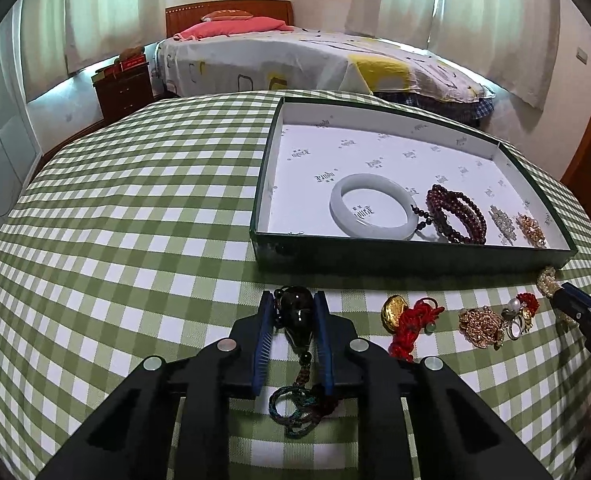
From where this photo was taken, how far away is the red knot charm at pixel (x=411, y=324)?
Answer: 0.115 m
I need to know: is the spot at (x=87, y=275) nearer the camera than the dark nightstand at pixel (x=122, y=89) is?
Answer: Yep
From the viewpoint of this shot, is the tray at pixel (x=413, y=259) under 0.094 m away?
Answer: Nope
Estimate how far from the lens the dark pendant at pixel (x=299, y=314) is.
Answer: 0.112 m
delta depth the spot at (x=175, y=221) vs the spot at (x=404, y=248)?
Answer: 0.048 m
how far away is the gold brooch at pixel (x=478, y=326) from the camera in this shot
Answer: 0.116 m
